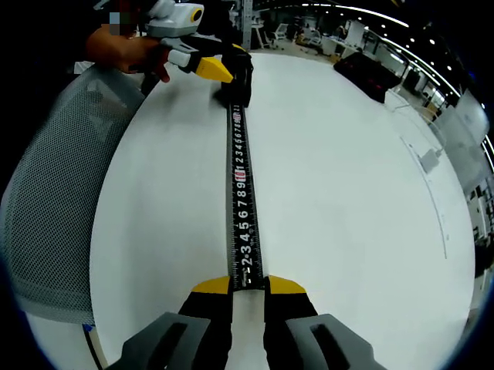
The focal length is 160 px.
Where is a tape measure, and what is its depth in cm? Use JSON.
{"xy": [245, 261], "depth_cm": 11.3}
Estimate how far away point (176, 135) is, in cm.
20.1
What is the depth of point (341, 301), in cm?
11.2
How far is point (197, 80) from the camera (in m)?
0.278
